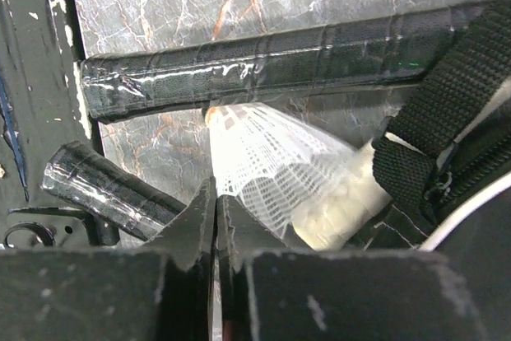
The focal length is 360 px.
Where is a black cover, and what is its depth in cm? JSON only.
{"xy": [375, 53], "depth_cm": 12.0}
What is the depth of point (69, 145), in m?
0.175
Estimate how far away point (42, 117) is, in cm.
22.6
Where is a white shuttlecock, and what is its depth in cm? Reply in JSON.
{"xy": [279, 159], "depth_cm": 13.7}
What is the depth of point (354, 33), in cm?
12.1
